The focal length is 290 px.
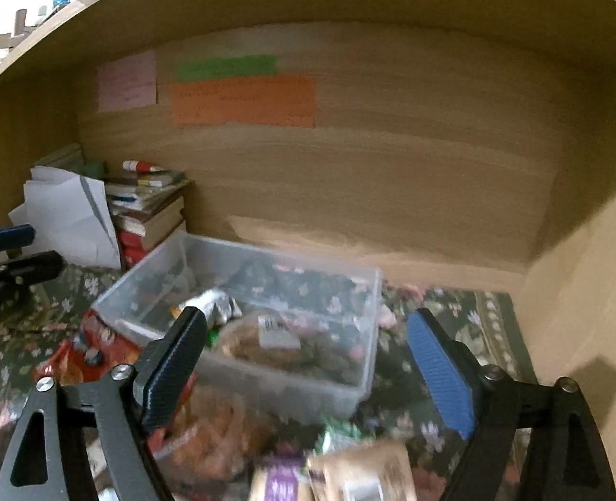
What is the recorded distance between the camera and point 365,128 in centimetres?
30.9

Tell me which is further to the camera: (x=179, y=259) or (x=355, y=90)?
(x=179, y=259)

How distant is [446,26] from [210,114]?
0.306m

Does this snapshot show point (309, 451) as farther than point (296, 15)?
No

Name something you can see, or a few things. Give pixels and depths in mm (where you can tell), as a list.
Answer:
- clear plastic bin [364, 386]
- red bag [85, 345]: 174 mm
- tan pack [362, 488]

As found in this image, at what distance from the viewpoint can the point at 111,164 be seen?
416 millimetres

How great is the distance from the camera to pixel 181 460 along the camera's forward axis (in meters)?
0.143

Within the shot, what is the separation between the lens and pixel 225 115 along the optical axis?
1.108ft

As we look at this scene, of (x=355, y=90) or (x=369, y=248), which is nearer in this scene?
(x=355, y=90)

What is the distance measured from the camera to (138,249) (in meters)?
0.355

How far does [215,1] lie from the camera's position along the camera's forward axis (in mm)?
182

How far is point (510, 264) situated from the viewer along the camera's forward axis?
33.7cm

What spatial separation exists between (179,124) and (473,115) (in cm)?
37.8

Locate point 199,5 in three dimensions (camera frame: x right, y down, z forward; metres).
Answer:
(-0.100, -0.222, 0.185)

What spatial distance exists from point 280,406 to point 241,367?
0.053 meters

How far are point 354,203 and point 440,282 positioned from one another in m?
0.161

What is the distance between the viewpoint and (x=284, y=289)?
35.7cm

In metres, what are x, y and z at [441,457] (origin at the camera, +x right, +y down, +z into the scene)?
(0.106, 0.167, 0.175)
